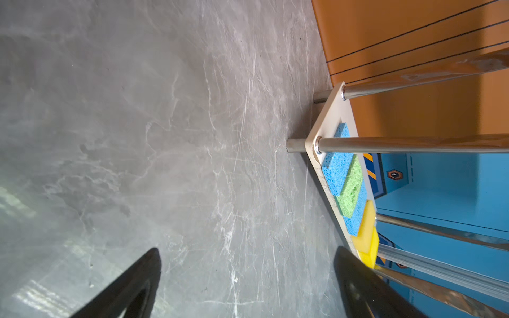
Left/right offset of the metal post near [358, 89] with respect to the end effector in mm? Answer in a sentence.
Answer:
The arm's lateral step to align the jaws with the metal post near [358, 89] is 231 mm to the right.
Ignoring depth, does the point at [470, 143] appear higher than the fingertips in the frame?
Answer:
Yes.
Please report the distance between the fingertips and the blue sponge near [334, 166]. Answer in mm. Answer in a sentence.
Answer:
Distance from the claw tips to the blue sponge near [334, 166] is estimated at 287 mm.
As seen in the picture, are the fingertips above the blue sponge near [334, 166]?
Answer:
No.
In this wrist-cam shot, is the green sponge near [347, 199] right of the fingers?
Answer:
Yes.
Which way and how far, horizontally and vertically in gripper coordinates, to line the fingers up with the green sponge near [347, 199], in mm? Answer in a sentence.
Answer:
The sideways and vertical offset from the gripper's axis to the green sponge near [347, 199] is 207 mm to the right and 150 mm down.
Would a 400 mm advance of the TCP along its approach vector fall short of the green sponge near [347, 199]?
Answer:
No.
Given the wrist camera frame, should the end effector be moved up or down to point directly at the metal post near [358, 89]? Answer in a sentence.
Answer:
For pointing at the metal post near [358, 89], the required shift in the wrist image is up.
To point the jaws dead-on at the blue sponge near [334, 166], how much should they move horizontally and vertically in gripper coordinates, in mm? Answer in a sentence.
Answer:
The in-plane displacement from the gripper axis to the blue sponge near [334, 166] amounts to 164 mm to the right and 76 mm down.
